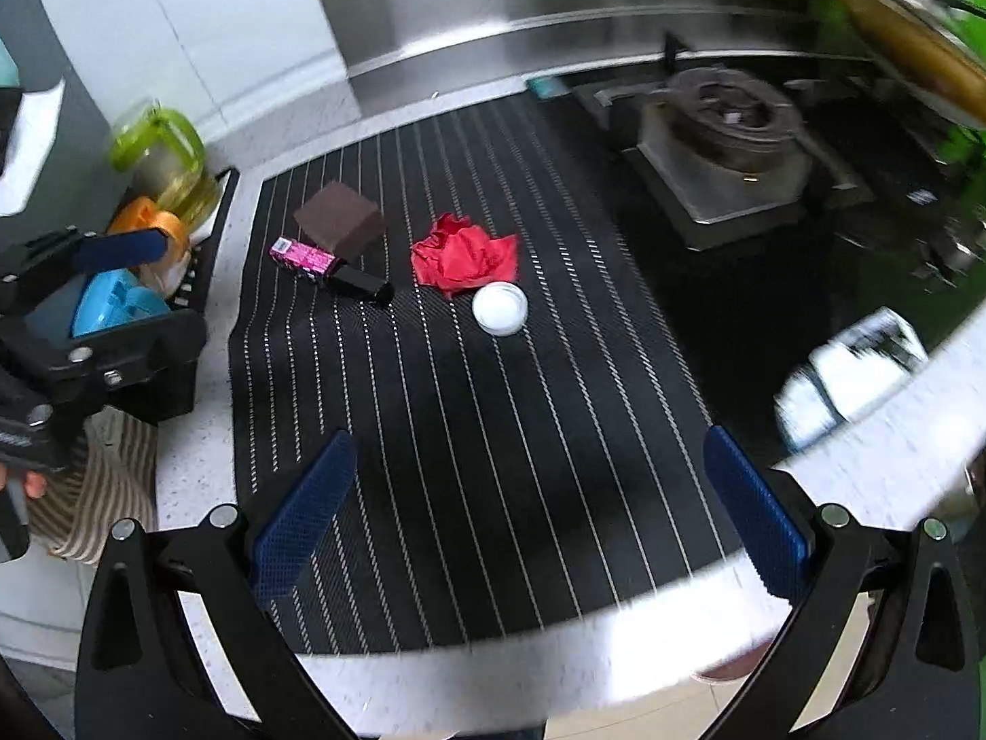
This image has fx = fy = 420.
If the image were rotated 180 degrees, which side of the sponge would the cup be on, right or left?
Left
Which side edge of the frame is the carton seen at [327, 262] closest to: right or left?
Left
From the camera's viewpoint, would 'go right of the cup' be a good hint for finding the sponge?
No
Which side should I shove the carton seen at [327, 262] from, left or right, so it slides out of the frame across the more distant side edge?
Left
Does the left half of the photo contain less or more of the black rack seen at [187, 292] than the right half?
More
